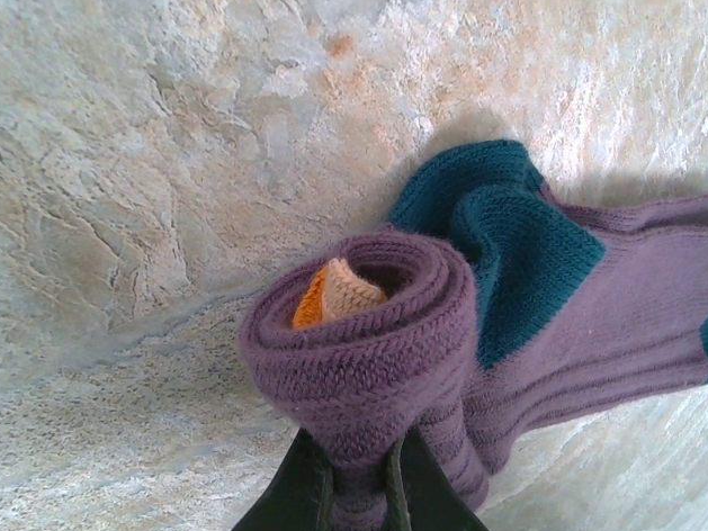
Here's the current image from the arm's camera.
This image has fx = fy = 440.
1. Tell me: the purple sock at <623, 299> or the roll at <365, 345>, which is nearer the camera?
The roll
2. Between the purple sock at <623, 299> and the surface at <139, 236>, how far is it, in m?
0.151 m
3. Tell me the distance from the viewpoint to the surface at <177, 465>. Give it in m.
0.102 m
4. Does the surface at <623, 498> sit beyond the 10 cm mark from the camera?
Yes
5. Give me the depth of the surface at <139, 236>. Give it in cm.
8.0 cm
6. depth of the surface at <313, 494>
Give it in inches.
2.5 in
